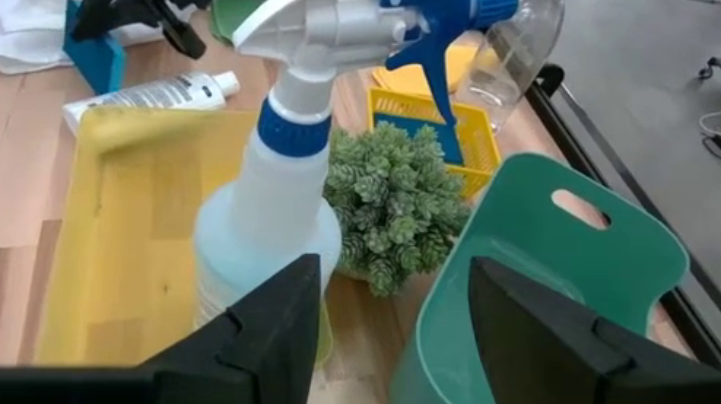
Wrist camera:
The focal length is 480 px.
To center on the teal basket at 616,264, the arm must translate right.
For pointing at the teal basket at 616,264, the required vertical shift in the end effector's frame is down.
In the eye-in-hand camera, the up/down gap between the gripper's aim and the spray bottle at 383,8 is 5.8 cm up.
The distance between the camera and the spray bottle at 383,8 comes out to 17.5 cm.
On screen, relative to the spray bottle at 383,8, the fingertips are lower.
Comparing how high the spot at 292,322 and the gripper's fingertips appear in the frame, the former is lower.
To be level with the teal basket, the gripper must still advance 31.7 cm.
